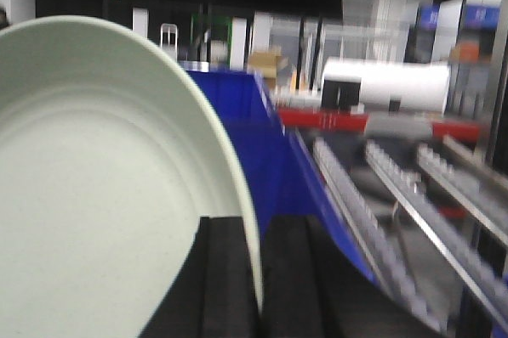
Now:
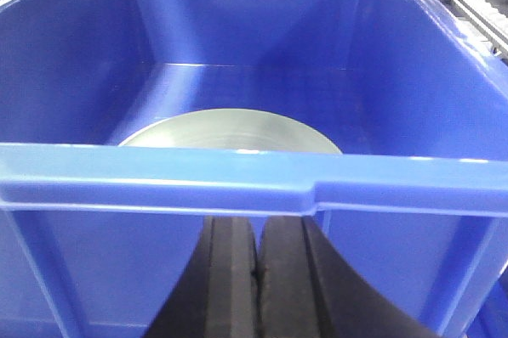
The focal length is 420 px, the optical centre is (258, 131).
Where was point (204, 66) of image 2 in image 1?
hidden
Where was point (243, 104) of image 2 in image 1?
hidden
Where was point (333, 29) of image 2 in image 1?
[258, 194]
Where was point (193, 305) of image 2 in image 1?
on the gripper
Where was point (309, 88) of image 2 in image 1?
hidden
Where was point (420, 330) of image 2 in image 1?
on the gripper
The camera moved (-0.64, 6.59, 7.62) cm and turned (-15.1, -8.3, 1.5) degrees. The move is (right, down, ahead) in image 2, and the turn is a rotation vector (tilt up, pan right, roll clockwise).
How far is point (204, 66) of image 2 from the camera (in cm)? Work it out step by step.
Match in image 1: hidden, so can't triangulate
Depth by eye ≈ 61.5 cm
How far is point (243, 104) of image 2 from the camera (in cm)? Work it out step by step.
Match in image 1: hidden, so can't triangulate
Depth by eye ≈ 53.0 cm
